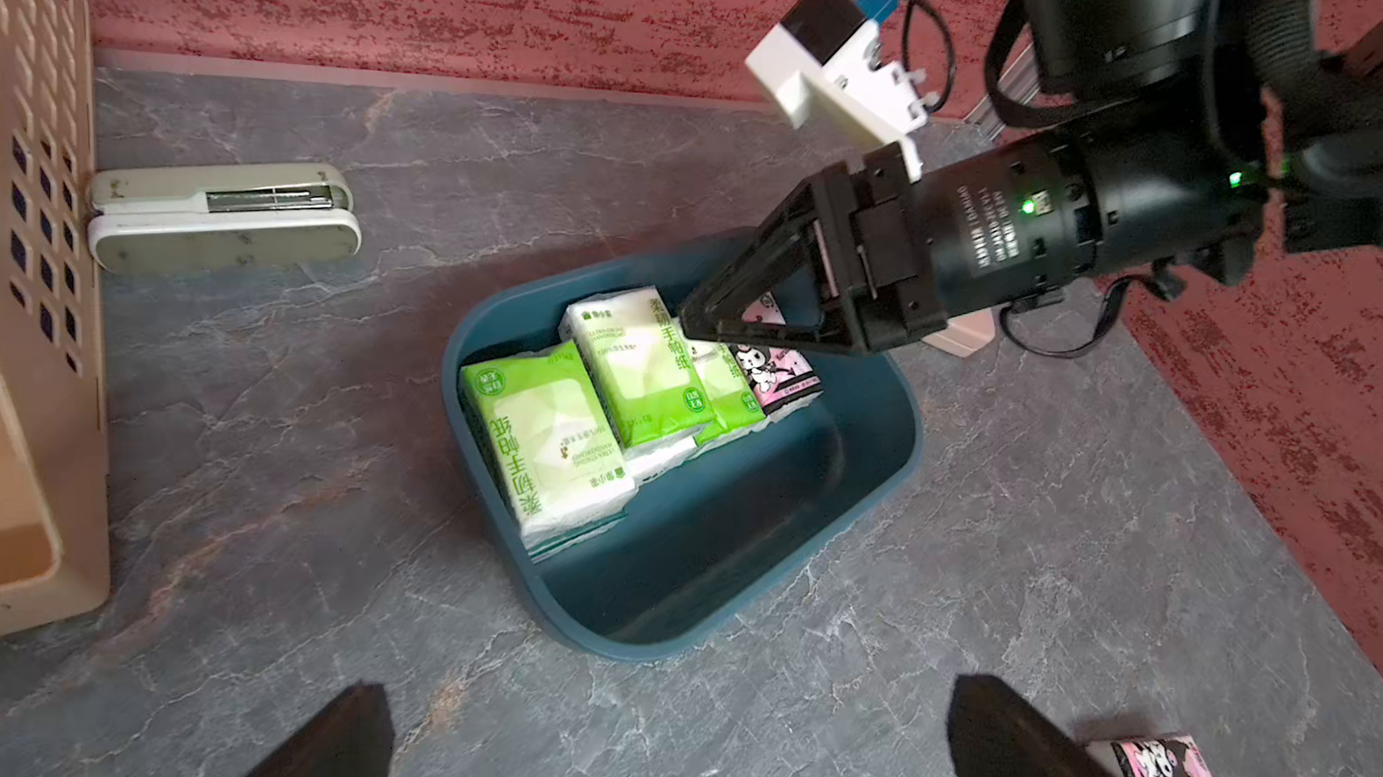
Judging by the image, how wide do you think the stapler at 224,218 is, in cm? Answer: 4.6 centimetres
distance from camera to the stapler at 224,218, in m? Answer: 0.274 metres
